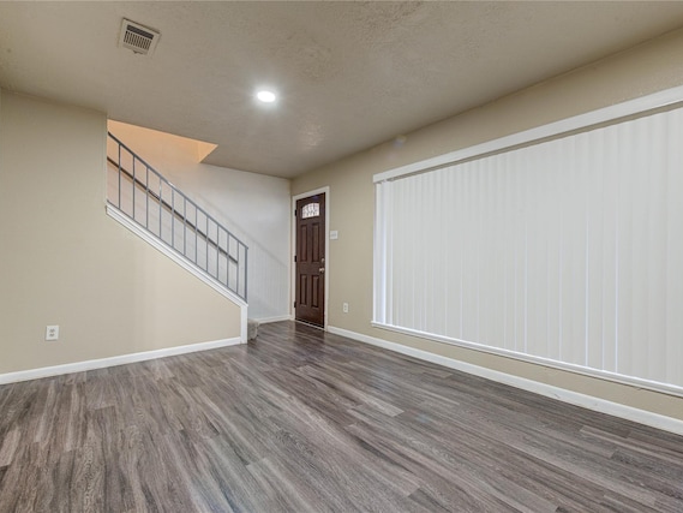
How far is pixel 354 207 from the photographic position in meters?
4.55

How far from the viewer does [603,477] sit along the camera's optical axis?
5.45 feet

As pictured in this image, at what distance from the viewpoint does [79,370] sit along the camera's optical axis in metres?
3.14

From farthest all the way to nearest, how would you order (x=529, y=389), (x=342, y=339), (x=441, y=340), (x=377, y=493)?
(x=342, y=339), (x=441, y=340), (x=529, y=389), (x=377, y=493)

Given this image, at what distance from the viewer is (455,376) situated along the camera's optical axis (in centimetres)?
306

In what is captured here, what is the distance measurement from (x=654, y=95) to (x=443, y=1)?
5.14 ft

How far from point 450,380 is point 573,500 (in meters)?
1.47

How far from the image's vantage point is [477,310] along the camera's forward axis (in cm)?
315

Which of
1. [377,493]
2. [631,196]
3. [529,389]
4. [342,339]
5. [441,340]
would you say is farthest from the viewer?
[342,339]

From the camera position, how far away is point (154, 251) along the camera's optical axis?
140 inches

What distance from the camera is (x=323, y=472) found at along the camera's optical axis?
1.69 metres

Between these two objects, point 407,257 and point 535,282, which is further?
point 407,257

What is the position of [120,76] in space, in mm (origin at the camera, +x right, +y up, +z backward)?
(-1763, 1438, -2642)

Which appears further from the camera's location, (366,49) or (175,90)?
(175,90)

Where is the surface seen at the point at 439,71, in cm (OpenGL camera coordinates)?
(76, 142, -252)

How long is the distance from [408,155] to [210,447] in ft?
10.9

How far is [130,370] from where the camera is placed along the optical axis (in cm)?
318

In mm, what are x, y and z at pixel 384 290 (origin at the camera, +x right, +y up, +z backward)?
(550, -426, -4167)

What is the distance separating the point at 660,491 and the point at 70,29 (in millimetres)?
4177

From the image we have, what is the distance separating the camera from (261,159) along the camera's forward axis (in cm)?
475

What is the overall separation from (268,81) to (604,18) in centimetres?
229

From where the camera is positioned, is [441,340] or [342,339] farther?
[342,339]

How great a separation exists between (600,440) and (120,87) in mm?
4373
